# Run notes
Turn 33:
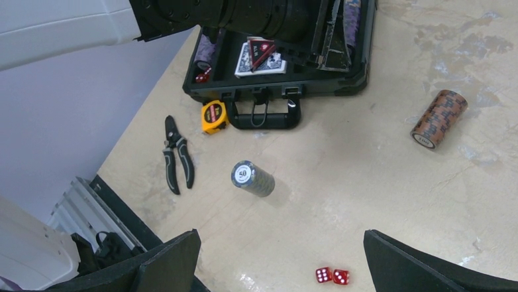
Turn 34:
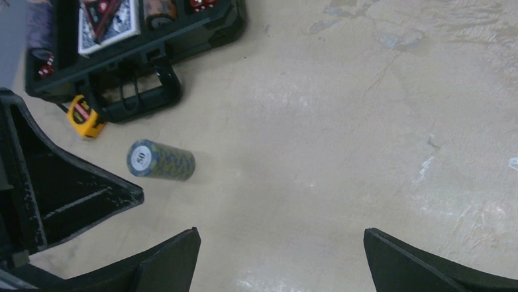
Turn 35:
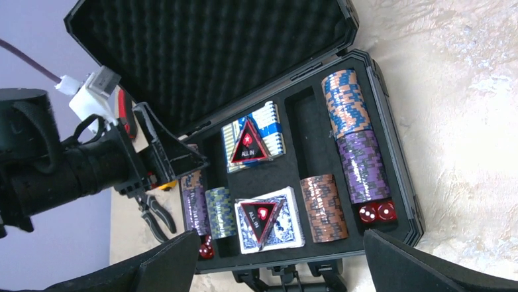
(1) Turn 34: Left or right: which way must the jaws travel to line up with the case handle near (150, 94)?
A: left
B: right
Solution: A
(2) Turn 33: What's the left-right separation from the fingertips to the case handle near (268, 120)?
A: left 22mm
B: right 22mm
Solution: A
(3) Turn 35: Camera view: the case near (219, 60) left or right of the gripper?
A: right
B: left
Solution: B
